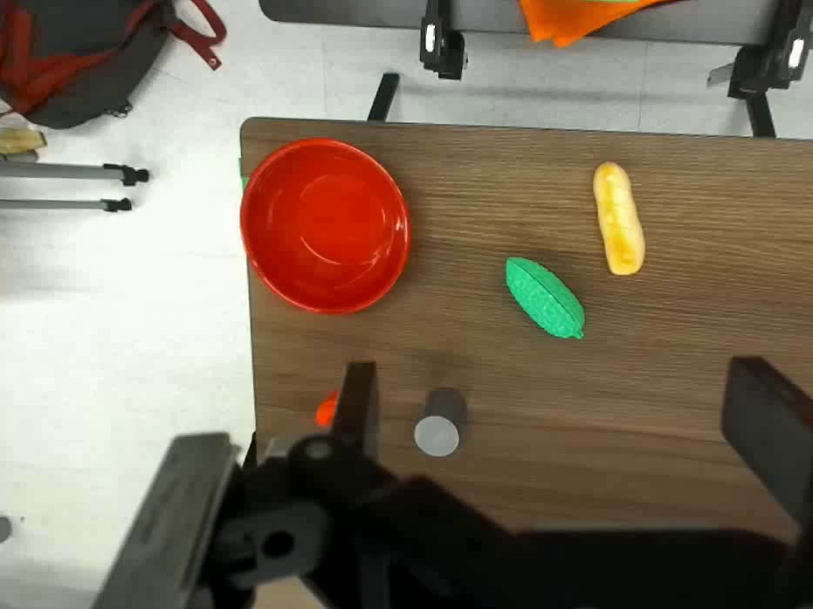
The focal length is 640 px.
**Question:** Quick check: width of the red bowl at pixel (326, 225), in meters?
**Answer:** 0.156 meters

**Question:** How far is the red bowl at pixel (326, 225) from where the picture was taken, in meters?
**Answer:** 0.628 meters

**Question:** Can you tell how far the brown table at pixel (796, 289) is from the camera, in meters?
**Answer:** 0.572 meters

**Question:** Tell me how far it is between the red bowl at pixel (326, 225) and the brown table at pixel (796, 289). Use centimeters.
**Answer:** 43.9 centimeters

